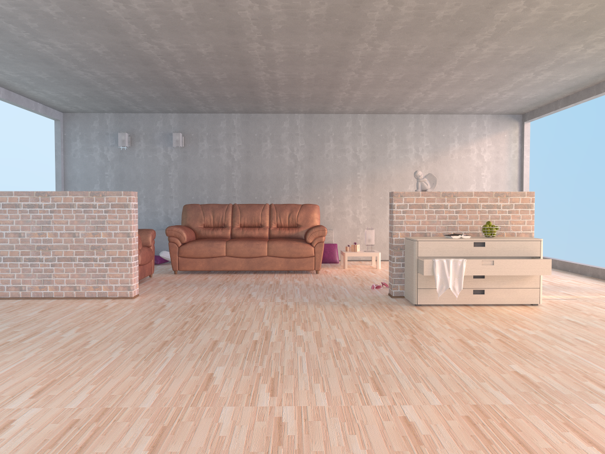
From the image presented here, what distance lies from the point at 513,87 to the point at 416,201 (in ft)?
9.30

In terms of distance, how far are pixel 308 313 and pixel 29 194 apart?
117 inches

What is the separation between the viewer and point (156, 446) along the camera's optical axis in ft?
6.43

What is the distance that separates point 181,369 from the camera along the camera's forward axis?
2899mm

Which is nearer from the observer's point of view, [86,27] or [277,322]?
[277,322]

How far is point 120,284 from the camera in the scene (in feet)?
16.9

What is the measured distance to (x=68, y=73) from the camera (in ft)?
20.1

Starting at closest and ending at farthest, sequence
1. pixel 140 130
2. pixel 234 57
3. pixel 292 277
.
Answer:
pixel 234 57
pixel 292 277
pixel 140 130

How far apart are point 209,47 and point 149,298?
2.54m

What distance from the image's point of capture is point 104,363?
300 cm

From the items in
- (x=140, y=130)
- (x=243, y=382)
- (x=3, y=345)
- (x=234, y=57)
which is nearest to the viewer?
(x=243, y=382)

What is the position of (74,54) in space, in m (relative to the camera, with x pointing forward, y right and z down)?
(5.39, -2.34, -1.77)

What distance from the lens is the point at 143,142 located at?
8717mm

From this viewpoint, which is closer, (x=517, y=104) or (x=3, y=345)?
(x=3, y=345)

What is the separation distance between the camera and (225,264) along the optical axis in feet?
23.2

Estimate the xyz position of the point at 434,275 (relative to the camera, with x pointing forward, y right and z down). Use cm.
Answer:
(452, 114, 42)

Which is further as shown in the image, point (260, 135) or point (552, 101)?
point (260, 135)

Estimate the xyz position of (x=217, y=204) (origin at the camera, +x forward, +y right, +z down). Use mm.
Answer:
(7885, -1285, -333)

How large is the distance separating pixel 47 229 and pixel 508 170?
711cm

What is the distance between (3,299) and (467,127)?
23.6ft

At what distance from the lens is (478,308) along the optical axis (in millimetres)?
4671

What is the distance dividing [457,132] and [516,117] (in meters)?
1.02

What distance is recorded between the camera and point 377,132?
879 cm
